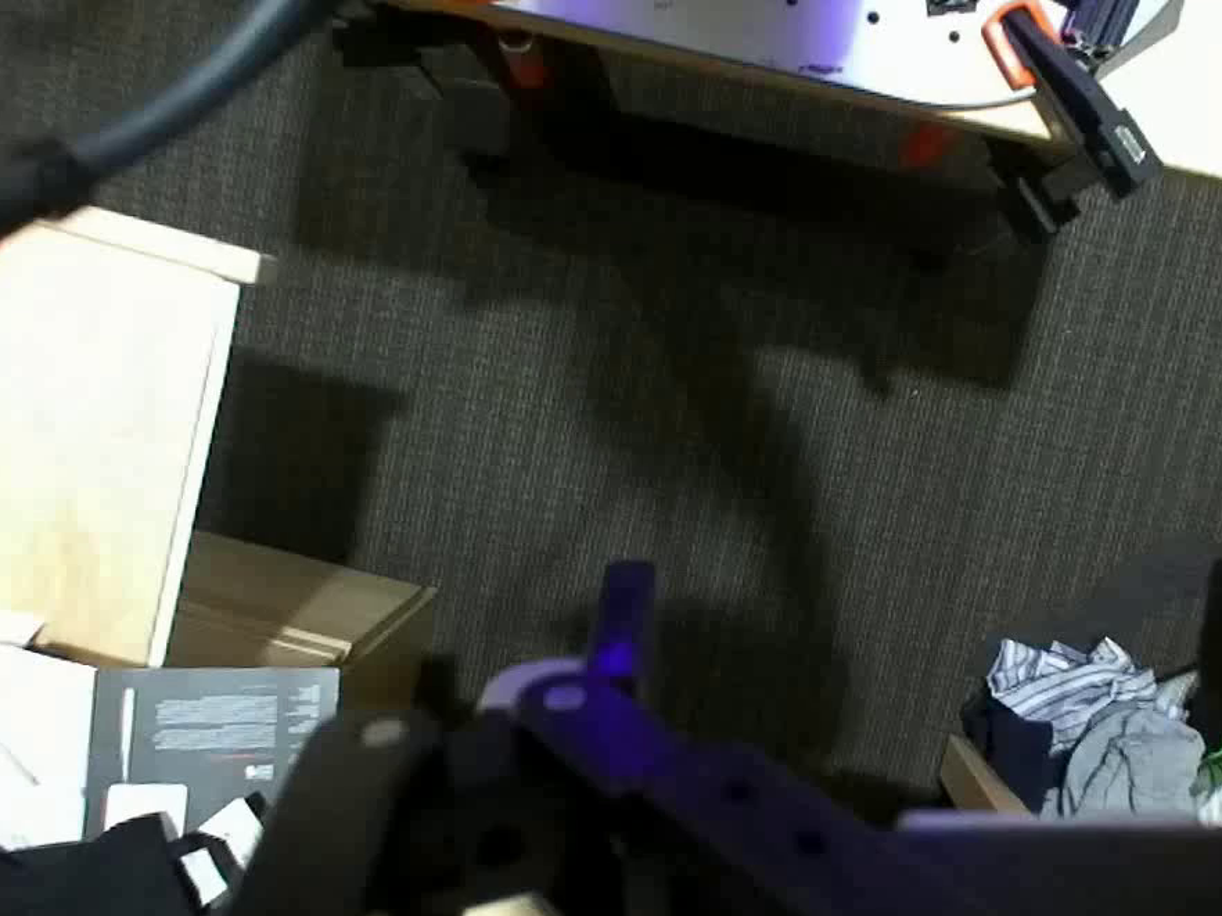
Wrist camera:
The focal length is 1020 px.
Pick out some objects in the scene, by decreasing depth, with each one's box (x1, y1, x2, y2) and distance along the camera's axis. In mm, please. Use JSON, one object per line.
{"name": "brown cardboard box", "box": [941, 734, 1029, 815], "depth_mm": 1349}
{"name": "striped cloth", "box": [986, 639, 1158, 754], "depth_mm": 1334}
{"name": "gray cloth", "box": [1054, 703, 1204, 818], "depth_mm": 1253}
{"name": "brown cardboard box", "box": [166, 531, 436, 708], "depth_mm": 1059}

